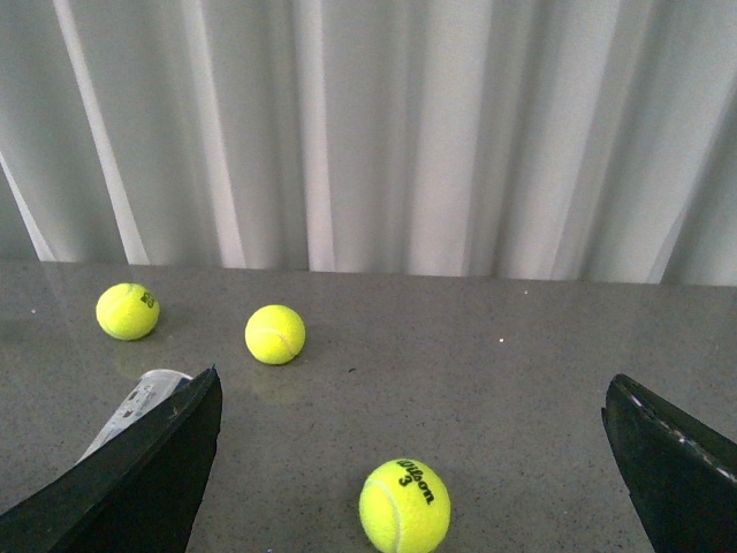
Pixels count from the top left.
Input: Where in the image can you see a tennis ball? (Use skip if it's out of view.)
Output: (405, 505)
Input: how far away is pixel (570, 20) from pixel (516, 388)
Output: Approximately 44.0 centimeters.
